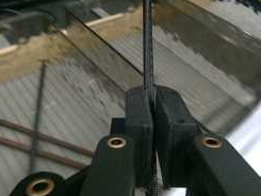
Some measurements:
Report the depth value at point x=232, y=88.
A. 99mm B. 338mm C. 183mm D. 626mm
B
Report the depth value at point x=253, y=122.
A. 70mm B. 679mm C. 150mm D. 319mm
D
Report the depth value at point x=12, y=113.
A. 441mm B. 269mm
B
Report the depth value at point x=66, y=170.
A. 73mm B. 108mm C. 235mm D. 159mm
C
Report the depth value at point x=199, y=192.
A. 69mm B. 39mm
A
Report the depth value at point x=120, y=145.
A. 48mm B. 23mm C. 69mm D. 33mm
C
